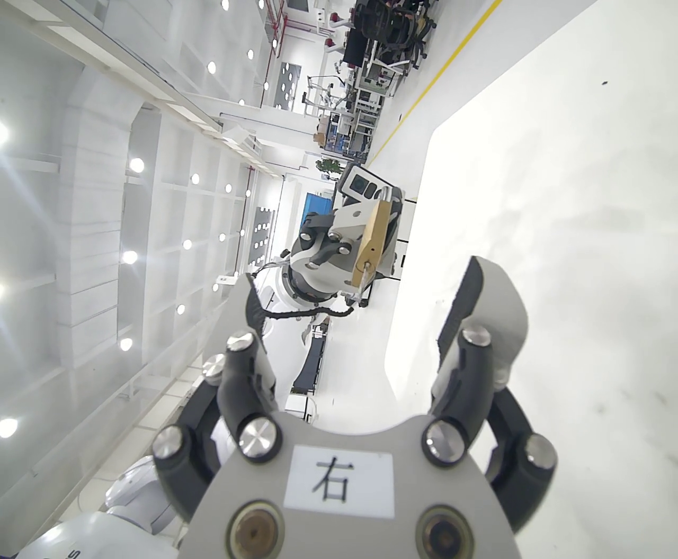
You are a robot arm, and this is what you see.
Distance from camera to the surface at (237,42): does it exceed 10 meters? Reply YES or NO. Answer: NO.
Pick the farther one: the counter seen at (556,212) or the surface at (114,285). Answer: surface at (114,285)
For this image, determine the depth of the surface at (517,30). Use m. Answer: 1.47
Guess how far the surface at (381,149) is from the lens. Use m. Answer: 5.07
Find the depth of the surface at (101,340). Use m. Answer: 4.14
